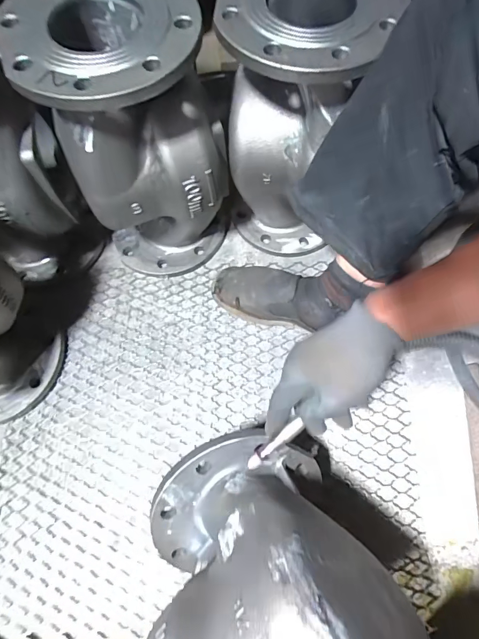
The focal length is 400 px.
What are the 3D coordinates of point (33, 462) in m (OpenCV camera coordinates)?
(-0.305, 0.212, 0.607)

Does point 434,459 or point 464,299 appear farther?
point 434,459

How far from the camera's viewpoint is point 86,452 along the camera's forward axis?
61.1 cm

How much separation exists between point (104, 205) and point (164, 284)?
20.4cm

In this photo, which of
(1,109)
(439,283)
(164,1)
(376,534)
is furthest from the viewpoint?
(376,534)

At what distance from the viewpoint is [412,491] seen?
580mm

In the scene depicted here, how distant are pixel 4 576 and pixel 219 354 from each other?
41.9 cm

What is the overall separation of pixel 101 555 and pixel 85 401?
21.8 centimetres

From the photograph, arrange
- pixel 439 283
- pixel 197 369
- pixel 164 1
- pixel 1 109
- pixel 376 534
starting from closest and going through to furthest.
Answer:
pixel 439 283 < pixel 164 1 < pixel 1 109 < pixel 376 534 < pixel 197 369

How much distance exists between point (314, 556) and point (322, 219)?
0.365 metres

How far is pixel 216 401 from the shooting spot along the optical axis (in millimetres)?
636

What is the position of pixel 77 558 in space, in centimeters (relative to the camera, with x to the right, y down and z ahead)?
(-22.1, 32.7, 55.7)

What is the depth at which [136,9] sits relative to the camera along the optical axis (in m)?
0.427

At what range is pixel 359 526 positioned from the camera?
1.832 feet

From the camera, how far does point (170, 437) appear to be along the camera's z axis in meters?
0.615

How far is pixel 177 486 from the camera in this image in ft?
1.487

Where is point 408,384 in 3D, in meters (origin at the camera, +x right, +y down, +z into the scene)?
(0.275, 0.106, 0.637)

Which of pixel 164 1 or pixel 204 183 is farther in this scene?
pixel 204 183

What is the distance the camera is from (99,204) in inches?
21.22

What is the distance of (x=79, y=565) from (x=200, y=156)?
22.39 inches

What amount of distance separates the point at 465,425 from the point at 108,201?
0.627 m

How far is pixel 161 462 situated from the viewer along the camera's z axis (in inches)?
23.70

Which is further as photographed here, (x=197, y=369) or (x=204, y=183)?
(x=197, y=369)
